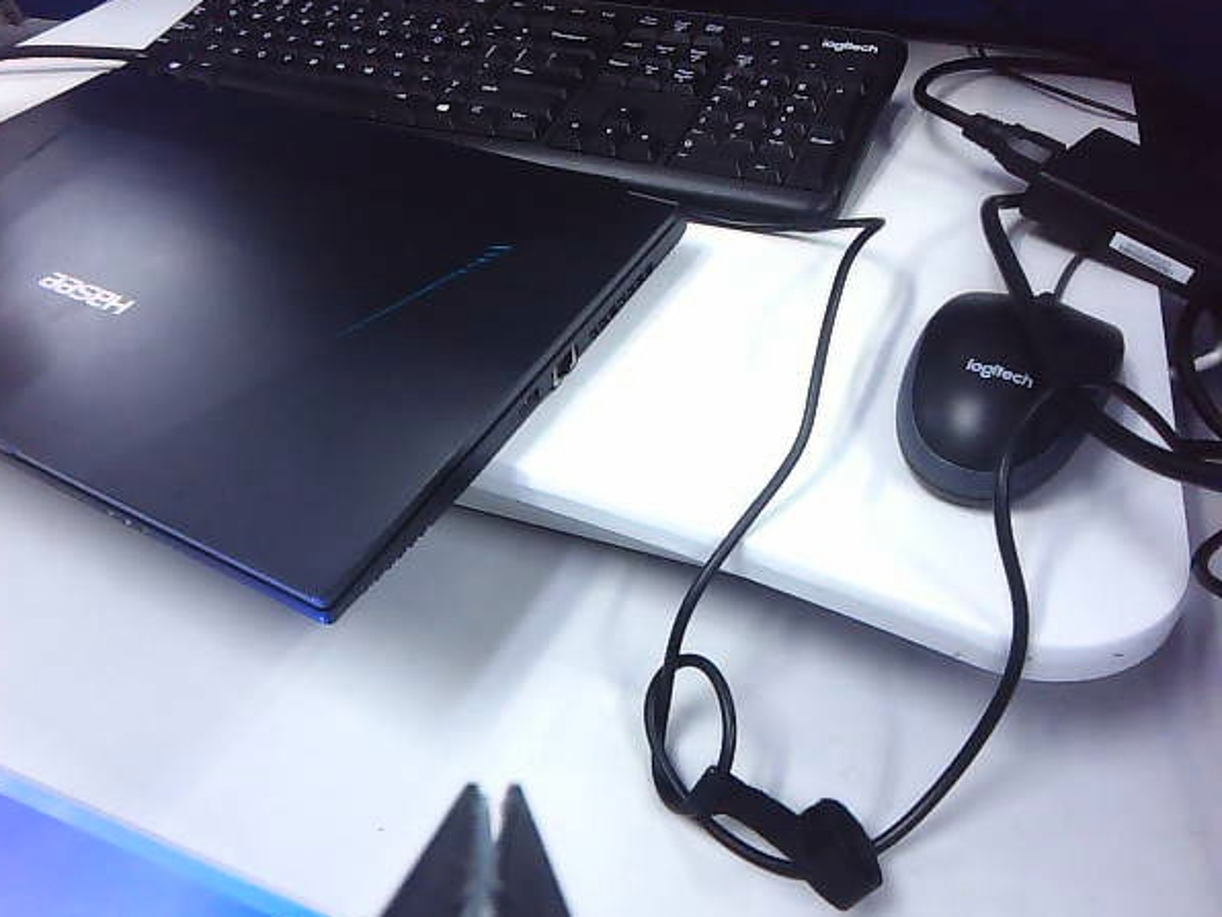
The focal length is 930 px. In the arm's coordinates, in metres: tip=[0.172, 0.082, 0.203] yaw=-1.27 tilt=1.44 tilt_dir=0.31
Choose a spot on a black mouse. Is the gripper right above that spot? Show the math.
Black mouse: pixel (1001, 396)
Spot straight below the gripper: below the image
Offset right in the image ≈ 0.131 m
Offset up in the image ≈ 0.183 m
Image right, in the arm's axes = (cos(yaw), sin(yaw)) = (cos(-1.27), sin(-1.27)) = (0.296, -0.955)
Image up, in the arm's axes = (-sin(yaw), cos(yaw)) = (0.955, 0.296)
Move = offset right * image right + offset up * image up = 0.131 * (0.296, -0.955) + 0.183 * (0.955, 0.296) = (0.214, -0.071) m
New position = tip + move = (0.172, 0.082) + (0.214, -0.071) = (0.386, 0.011) m
Length of the move = sqrt(0.214^2 + (-0.071)^2) = 0.225 m
Lined up (within 0.02 m)? 0.225 >= 0.02, so no
